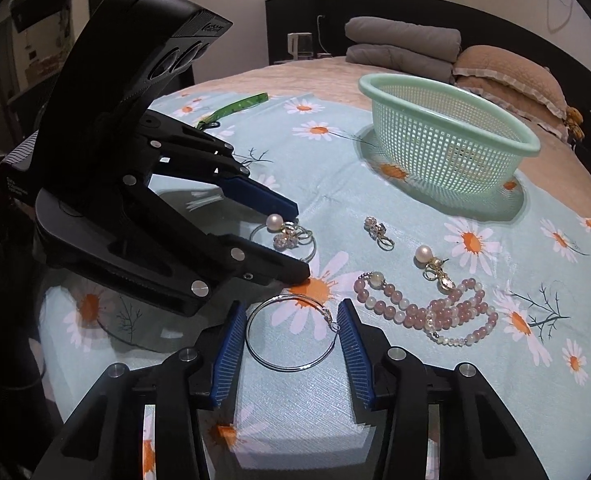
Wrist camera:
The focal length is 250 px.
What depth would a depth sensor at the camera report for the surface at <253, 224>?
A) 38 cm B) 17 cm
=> B
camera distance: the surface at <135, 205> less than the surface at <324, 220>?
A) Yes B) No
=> A
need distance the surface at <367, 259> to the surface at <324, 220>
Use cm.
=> 4 cm
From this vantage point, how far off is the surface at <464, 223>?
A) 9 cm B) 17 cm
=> B
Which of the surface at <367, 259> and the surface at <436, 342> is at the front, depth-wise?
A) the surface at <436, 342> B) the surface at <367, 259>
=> A
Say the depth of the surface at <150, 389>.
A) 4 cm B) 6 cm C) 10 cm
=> B
